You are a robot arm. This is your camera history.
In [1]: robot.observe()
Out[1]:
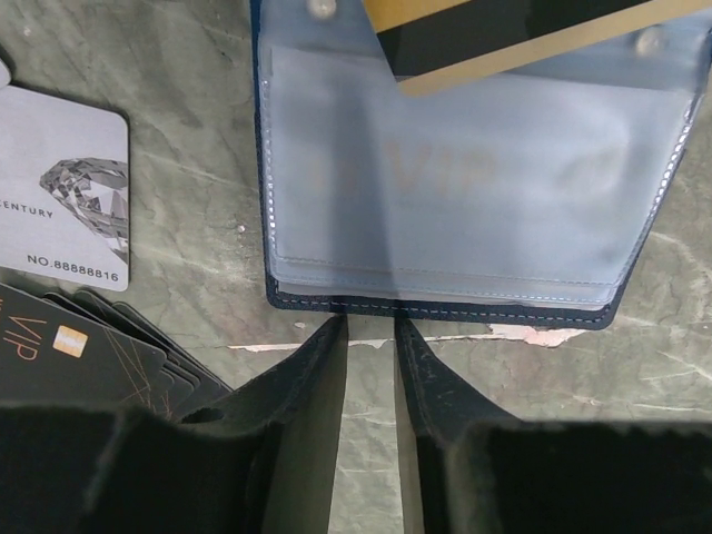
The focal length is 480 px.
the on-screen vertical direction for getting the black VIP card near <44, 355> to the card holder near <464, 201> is up
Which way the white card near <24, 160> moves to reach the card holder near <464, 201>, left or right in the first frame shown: right.
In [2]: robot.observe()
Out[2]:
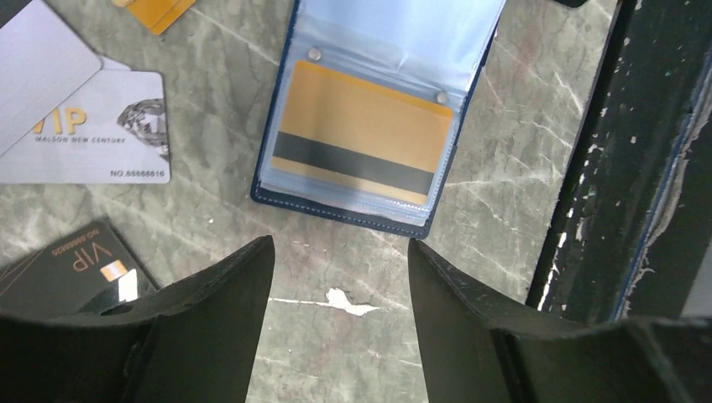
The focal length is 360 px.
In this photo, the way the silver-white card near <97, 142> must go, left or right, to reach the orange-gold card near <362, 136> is right.
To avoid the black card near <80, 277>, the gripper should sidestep right.
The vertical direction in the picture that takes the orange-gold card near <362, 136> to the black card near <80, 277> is down.
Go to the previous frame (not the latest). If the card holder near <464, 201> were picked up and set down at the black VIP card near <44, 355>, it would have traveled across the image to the left.
